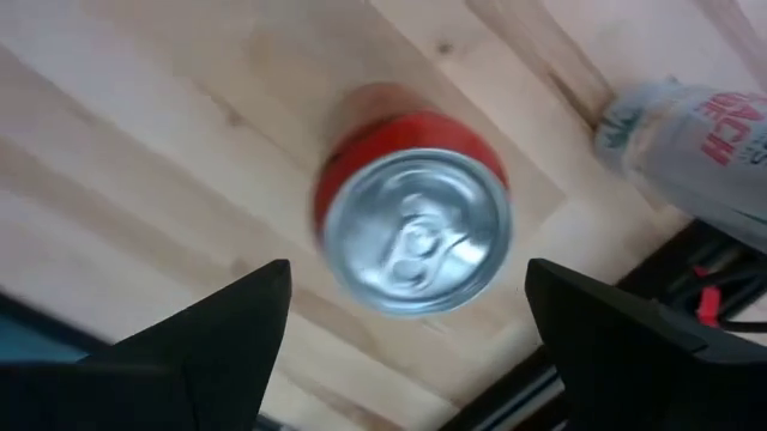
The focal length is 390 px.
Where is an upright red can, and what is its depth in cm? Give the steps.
Location: (414, 228)
Endpoints: (312, 211), (509, 211)
Size in pixels = 509 − 312 = 197 px
Actual size ≈ 5.6 cm
Depth = focal length × actual size / size in pixels = 390 × 5.6 / 197 = 11.1 cm
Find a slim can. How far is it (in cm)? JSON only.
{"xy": [683, 133], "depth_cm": 17.0}
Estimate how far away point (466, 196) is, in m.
0.106
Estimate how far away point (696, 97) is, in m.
0.174
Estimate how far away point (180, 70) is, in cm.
19.8
